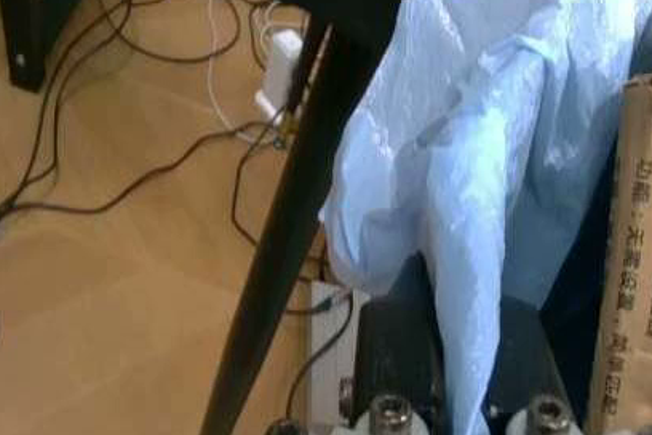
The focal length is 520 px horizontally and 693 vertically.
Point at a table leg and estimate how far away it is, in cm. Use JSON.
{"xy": [349, 64], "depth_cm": 38.7}
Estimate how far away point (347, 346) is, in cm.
103.4
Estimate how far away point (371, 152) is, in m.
0.149
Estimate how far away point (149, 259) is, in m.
0.995
